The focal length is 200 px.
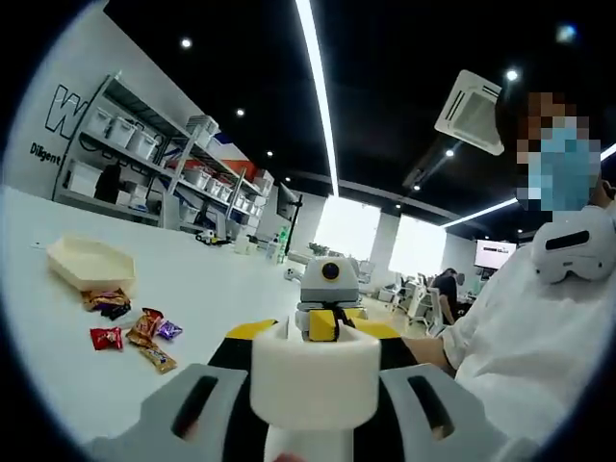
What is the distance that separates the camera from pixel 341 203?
5846 millimetres

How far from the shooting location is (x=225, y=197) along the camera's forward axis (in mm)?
3275

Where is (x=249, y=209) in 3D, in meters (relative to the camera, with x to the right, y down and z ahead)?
(-1.346, -0.458, 4.231)

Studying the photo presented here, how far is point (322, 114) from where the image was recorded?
2.268m

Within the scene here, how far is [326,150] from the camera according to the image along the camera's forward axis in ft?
11.566

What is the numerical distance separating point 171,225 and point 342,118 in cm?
273.3

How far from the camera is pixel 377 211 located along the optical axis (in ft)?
18.764

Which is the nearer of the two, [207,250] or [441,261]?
[207,250]

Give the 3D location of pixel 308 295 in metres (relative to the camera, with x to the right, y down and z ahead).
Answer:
(-0.005, 0.083, 0.250)

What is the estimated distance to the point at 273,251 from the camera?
1283mm

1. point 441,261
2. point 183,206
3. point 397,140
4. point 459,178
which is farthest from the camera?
point 441,261

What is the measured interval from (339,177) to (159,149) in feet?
13.593

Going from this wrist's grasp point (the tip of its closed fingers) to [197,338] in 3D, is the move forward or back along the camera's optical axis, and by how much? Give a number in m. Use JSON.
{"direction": "forward", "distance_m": 0.098}

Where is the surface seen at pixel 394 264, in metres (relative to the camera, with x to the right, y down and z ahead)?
(2.271, 0.932, 5.270)

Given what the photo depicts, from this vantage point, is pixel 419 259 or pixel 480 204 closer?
pixel 480 204

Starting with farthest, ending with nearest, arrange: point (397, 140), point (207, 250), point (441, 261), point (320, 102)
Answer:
point (441, 261)
point (397, 140)
point (320, 102)
point (207, 250)

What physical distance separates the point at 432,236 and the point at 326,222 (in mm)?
3251

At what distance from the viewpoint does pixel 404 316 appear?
3.769 m

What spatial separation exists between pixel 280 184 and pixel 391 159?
8.112 ft

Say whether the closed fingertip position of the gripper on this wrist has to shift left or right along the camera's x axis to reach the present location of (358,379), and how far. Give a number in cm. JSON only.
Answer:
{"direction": "right", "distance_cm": 1.7}

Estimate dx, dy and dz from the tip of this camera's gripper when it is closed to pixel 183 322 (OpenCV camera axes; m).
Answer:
(-0.195, 0.091, 0.118)

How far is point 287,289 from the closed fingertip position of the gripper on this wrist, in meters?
0.619

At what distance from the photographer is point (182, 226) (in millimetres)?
2541

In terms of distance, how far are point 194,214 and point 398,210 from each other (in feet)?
17.181

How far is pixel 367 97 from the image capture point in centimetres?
217.0

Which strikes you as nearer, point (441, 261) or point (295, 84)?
point (295, 84)

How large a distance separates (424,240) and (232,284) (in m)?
5.970
